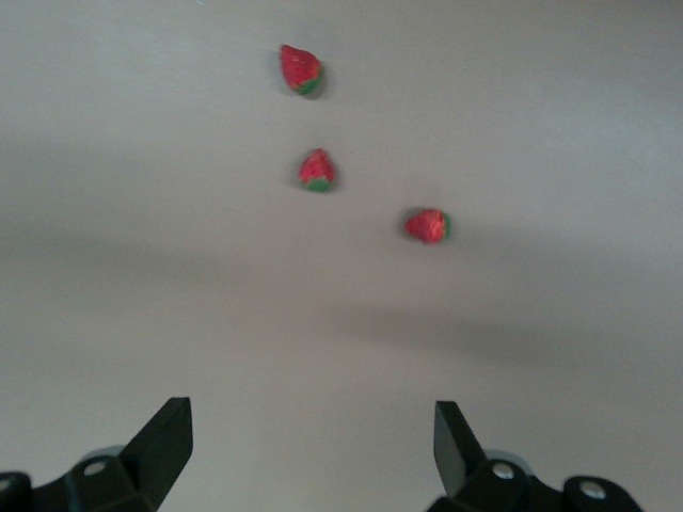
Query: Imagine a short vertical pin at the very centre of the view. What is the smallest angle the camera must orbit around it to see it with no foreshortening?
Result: 74 degrees
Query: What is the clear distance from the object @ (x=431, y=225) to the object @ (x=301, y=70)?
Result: 5 in
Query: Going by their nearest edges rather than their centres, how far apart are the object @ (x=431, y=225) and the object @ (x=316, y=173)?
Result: 3 in
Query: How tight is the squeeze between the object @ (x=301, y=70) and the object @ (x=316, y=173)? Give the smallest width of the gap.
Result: 2 in
